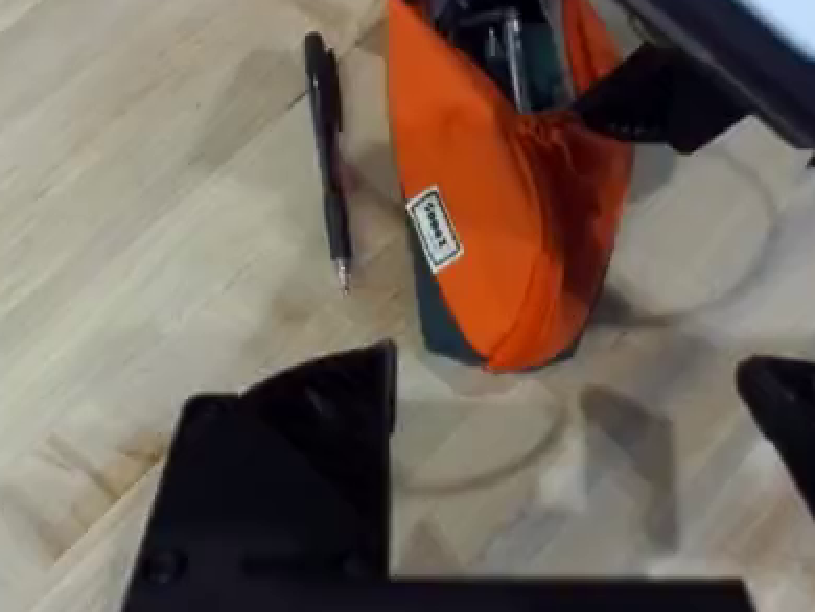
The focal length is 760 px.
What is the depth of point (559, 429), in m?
0.379
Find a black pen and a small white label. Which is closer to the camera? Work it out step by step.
Black pen: pixel (318, 57), depth ≈ 40.5 cm
Small white label: pixel (427, 209), depth ≈ 35.5 cm
Comparison: 35.5 < 40.5
Answer: small white label
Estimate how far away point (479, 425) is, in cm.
37.7
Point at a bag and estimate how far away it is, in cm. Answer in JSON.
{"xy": [515, 178], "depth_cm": 31.9}
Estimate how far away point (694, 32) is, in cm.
15.5
